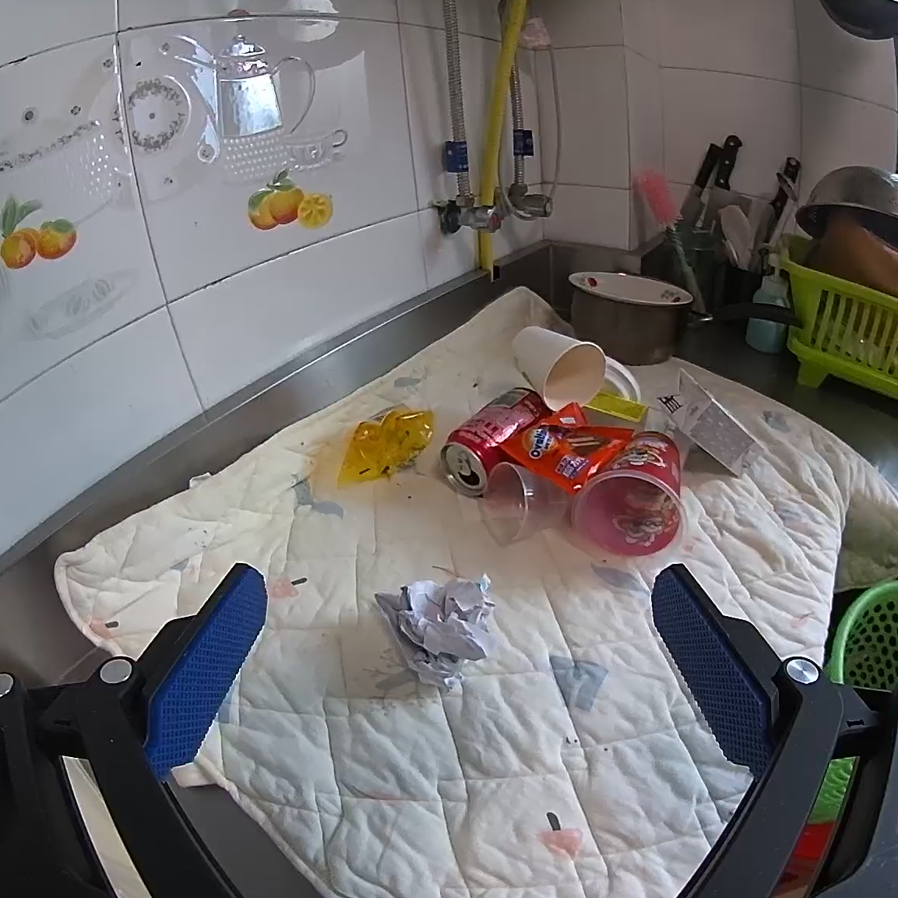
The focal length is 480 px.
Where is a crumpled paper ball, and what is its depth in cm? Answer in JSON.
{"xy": [440, 628], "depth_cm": 27.9}
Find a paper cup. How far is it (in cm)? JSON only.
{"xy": [561, 367], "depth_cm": 44.4}
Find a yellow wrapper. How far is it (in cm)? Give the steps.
Location: (385, 445)
Edge pixels: (373, 419), (395, 473)
Size in pixels = sqrt((395 - 373)^2 + (473 - 419)^2) = 58 px
True size: about 5.8 cm
Depth = focal length * true size / size in pixels = 480 * 5.8 / 58 = 48.0 cm
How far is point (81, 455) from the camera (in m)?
0.304
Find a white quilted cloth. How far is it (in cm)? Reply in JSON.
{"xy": [456, 748], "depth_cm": 25.4}
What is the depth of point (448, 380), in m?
0.614
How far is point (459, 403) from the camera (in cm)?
58.5
